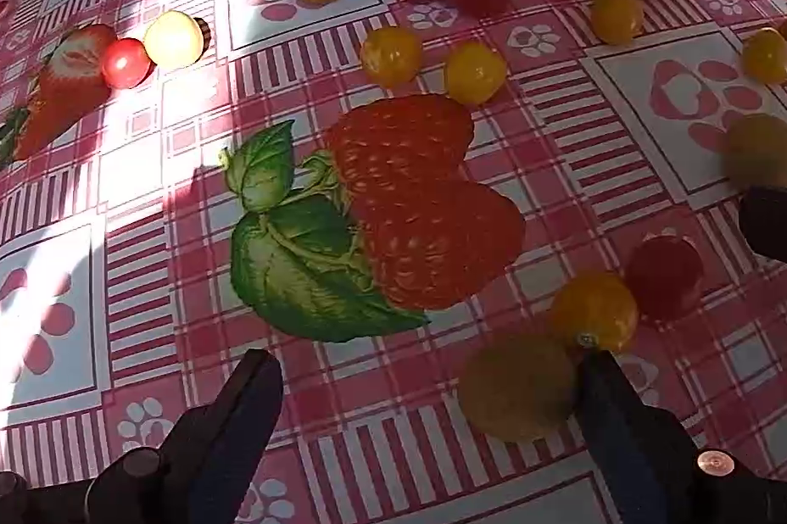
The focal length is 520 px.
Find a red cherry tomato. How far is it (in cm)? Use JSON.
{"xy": [663, 275], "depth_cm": 11.8}
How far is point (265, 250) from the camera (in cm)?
14.9
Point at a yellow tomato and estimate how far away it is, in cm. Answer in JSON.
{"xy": [592, 313], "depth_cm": 11.3}
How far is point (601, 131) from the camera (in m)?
0.160
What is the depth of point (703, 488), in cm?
6.7
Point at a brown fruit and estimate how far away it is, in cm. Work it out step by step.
Position in the image: (516, 389)
Edge pixels: (457, 387), (575, 387)
Size in the image = 575 - 457 = 118 px
True size ≈ 2.6 cm
Distance = focal length · true size / size in the image = 520 · 2.6 / 118 = 11.5 cm
